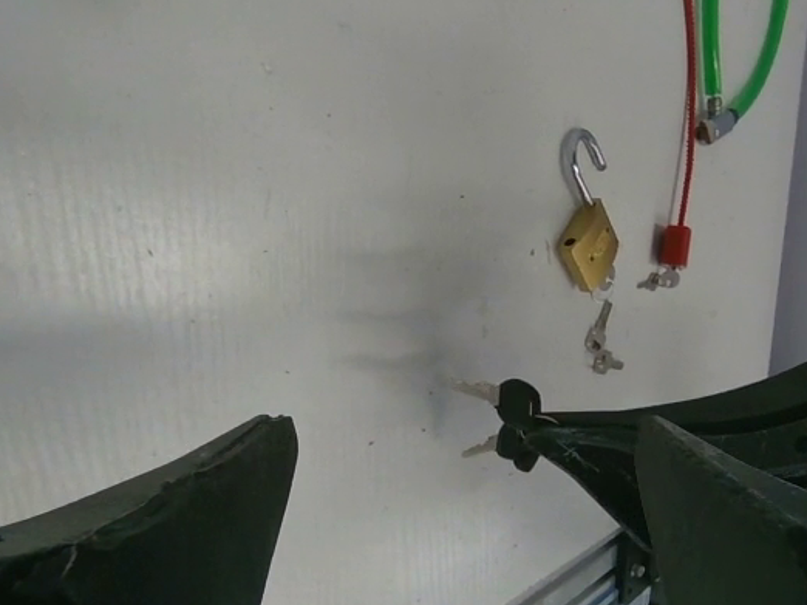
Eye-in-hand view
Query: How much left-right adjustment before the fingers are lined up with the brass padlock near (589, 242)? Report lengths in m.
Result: Should be 0.078 metres right.
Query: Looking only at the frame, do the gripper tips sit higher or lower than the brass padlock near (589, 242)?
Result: The gripper tips are lower in the frame.
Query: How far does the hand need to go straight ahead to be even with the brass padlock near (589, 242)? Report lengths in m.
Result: About 0.216 metres, forward only.
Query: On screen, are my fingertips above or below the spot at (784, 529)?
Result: The fingertips appear above the spot at (784, 529) in the image.
